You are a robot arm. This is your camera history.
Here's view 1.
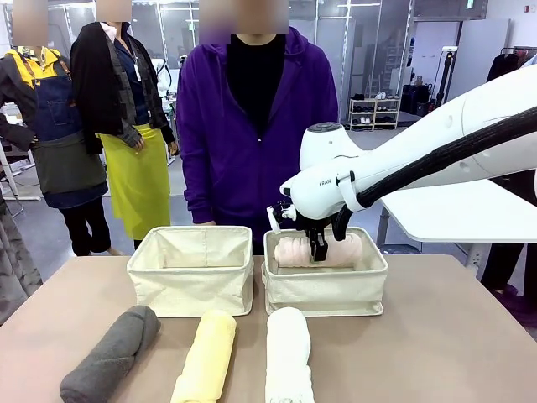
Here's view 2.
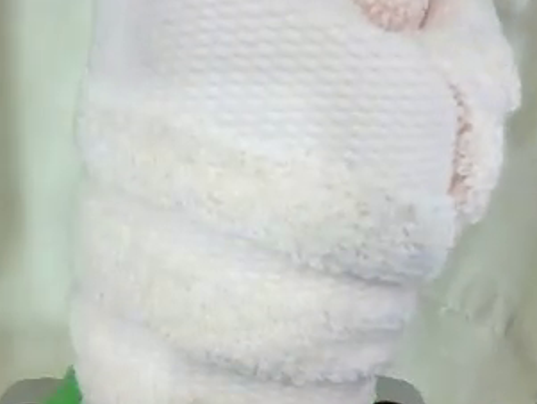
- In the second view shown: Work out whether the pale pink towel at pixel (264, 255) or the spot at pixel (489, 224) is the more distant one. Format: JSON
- {"result": "spot at pixel (489, 224)"}
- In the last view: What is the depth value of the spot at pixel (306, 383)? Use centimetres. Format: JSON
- {"result_cm": 8.8}
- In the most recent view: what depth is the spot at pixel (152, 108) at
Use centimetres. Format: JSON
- {"result_cm": 8.0}
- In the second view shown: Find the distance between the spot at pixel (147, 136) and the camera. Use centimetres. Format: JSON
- {"result_cm": 8.1}
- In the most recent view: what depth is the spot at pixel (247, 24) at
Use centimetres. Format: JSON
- {"result_cm": 7.5}
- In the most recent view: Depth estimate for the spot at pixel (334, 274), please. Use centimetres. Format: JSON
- {"result_cm": 8.3}
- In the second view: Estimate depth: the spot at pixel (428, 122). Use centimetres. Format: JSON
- {"result_cm": 8.0}
